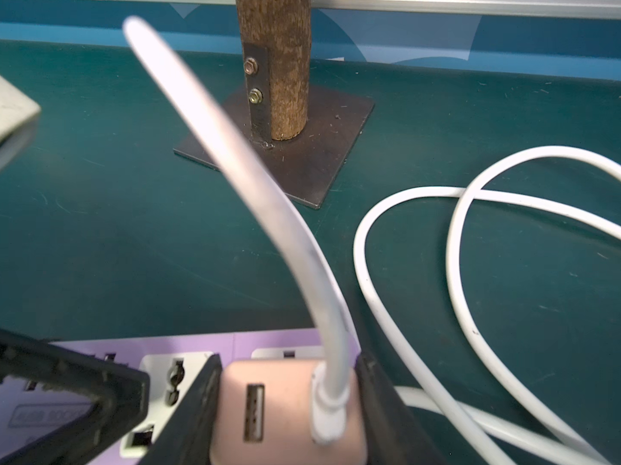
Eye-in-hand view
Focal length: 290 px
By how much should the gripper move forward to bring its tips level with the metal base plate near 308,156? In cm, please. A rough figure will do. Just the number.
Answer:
16
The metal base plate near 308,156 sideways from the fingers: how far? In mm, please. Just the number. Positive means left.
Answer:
-13
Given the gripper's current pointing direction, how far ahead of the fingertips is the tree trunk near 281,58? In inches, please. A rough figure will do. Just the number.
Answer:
7
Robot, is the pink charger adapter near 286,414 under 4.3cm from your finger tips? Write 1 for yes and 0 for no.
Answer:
1
